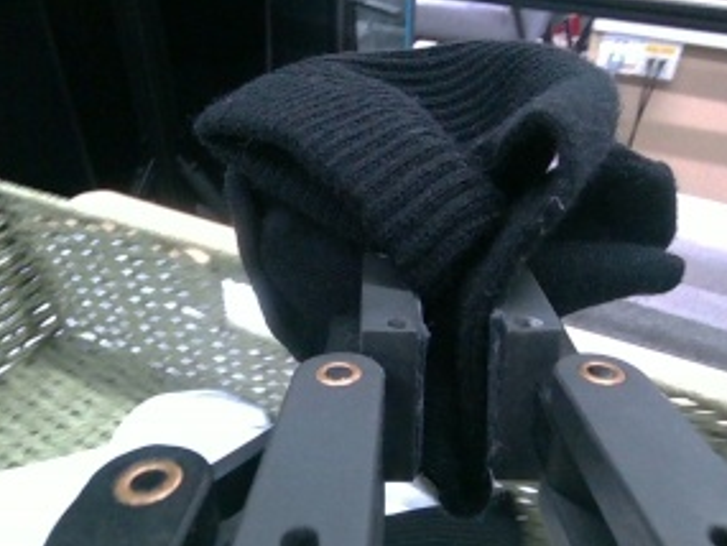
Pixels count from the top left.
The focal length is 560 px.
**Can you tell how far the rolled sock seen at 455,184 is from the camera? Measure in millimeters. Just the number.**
97

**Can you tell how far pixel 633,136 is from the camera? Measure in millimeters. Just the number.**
1296

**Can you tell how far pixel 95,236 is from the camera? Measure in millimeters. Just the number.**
296

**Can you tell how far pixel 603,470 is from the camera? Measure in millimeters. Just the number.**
57

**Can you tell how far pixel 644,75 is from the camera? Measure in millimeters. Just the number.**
1212

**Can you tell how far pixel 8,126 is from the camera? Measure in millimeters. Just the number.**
1144

